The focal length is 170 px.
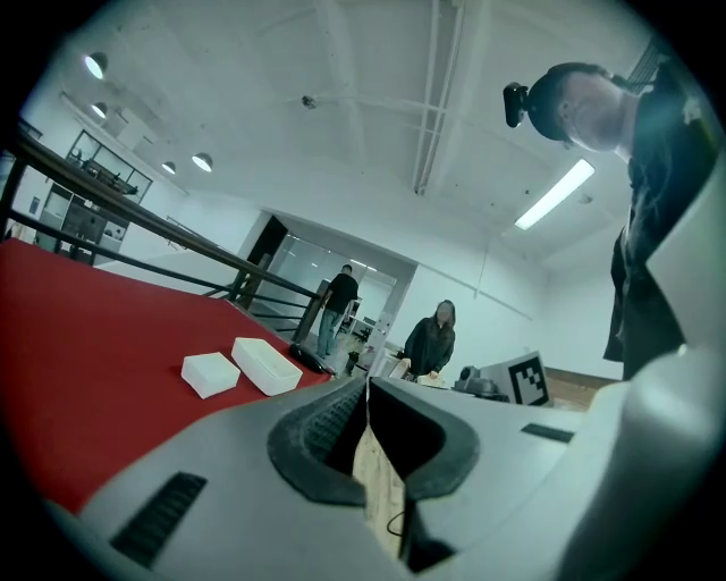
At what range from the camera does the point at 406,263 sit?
3768mm

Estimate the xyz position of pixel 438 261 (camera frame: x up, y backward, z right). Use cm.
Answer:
(47.0, -264.5, 119.9)

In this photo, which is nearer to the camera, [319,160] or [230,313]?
[230,313]

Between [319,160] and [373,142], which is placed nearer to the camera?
[373,142]

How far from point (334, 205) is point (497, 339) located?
371.0 centimetres

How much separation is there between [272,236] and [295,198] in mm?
1804

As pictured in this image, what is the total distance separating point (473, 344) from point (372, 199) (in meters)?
3.043

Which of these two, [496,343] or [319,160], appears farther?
[319,160]

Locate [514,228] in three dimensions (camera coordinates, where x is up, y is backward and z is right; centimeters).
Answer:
(103.9, -224.6, 251.2)

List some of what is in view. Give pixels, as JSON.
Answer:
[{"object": "packet", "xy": [210, 373]}]

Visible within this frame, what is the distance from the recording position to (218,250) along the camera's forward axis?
847 mm

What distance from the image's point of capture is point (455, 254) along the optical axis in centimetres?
263.8

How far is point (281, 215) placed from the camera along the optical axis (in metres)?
3.250

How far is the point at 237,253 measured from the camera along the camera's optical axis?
3.333 m

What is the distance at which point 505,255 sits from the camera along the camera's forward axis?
255.2cm

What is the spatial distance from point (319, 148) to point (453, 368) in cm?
482.3

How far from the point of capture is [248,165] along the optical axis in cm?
339.3

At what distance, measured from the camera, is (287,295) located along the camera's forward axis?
456.5 cm
